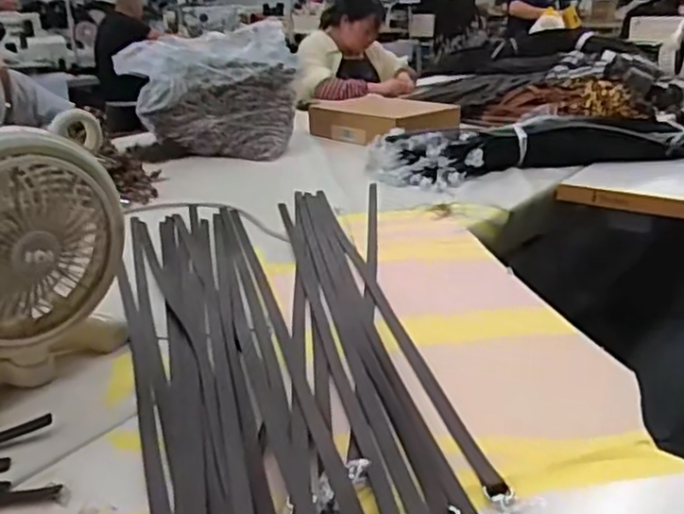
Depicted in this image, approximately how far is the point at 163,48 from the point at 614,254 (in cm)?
159.5

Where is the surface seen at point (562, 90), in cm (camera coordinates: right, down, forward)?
(64.6, -48.8, 198.4)

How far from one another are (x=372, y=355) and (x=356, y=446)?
6.44 inches

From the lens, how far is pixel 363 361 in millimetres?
715

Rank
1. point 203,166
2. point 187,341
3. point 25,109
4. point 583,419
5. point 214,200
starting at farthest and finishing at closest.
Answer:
point 25,109 > point 203,166 > point 214,200 > point 187,341 > point 583,419

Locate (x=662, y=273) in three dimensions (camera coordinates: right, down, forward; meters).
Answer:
(1.098, 0.057, 2.318)

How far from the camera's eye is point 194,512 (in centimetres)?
49.7

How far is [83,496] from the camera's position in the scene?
54.5 centimetres

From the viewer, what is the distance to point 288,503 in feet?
1.668

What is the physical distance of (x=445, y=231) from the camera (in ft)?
3.679

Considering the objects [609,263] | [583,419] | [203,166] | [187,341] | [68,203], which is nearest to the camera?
[583,419]

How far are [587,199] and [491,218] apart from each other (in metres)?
0.287

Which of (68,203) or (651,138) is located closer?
(68,203)

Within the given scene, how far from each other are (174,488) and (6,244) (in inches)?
12.88

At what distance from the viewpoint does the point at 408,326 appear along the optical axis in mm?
785

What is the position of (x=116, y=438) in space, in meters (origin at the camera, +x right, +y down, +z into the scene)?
(-0.202, 0.163, 0.607)

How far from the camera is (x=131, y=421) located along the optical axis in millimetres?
636

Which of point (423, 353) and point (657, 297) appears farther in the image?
point (657, 297)

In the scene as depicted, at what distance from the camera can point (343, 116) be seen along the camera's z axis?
2.043 m

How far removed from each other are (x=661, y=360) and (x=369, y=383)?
1.865 metres

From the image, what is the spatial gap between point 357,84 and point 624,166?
1350 mm

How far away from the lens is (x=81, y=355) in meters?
0.755

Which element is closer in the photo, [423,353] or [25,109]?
[423,353]
